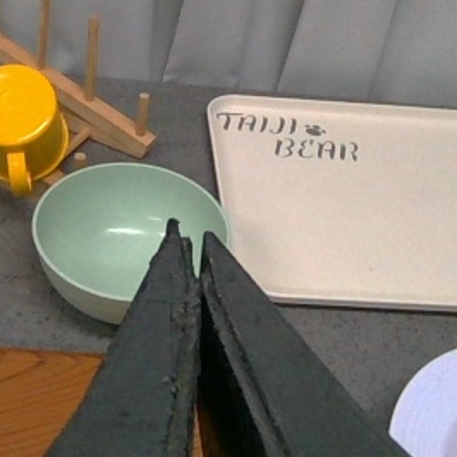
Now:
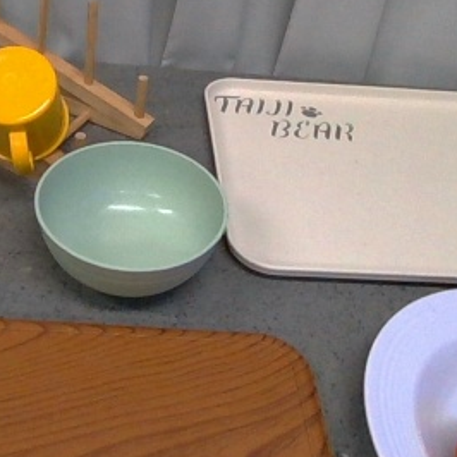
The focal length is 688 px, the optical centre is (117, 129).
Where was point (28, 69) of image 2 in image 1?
[27, 89]
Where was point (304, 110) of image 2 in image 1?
[308, 129]
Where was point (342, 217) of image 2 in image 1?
[347, 241]
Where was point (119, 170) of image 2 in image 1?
[119, 192]
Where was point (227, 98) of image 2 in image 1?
[230, 115]
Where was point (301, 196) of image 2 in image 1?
[305, 219]
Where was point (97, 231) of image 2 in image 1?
[95, 256]
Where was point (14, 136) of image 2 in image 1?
[12, 157]
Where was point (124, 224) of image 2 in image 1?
[124, 248]
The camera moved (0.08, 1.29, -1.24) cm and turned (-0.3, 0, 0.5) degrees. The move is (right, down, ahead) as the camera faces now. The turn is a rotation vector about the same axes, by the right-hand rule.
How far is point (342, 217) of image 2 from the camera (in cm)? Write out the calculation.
In image 1: (347, 241)
Lens distortion: small
With the camera's turn undone = (347, 241) rotated by (0.3, 0, -0.5) degrees = (348, 235)
Disparity in y = 235 − 217 = 18 px
Pixels from centre = 235 − 129 = 106 px
Depth = (focal length × move down − pixels from centre × move ahead) / disparity = (688 × 1.29 − 106 × (-1.24)) / 18 = (887.52 − (-131.44)) / 18 = 1018.96 / 18 = 56.6 cm
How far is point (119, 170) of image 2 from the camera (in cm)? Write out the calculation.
In image 1: (119, 192)
Lens distortion: small
With the camera's turn undone = (119, 192) rotated by (0.3, 0, -0.5) degrees = (120, 188)
Disparity in y = 188 − 170 = 18 px
Pixels from centre = 188 − 129 = 59 px
Depth = (focal length × move down − pixels from centre × move ahead) / disparity = (688 × 1.29 − 59 × (-1.24)) / 18 = (887.52 − (-73.16)) / 18 = 960.68 / 18 = 53.4 cm
